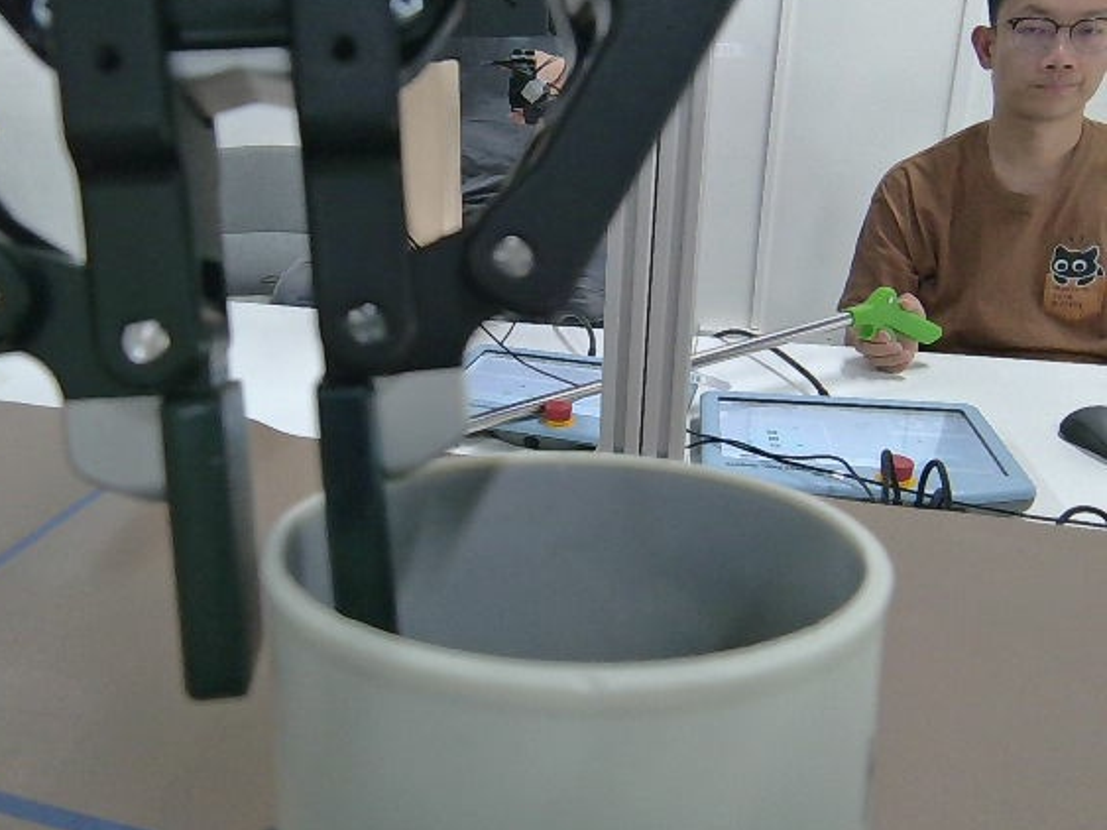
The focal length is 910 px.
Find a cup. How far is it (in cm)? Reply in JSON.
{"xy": [632, 650], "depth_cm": 15.9}
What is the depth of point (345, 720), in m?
0.099
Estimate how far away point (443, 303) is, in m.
0.122
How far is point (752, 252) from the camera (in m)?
2.494
